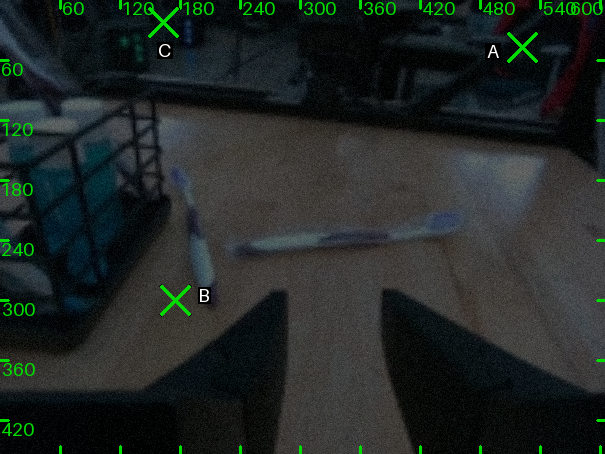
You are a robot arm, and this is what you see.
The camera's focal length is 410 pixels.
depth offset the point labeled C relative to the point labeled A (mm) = 4274
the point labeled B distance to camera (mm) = 248
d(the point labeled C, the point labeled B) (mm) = 5446
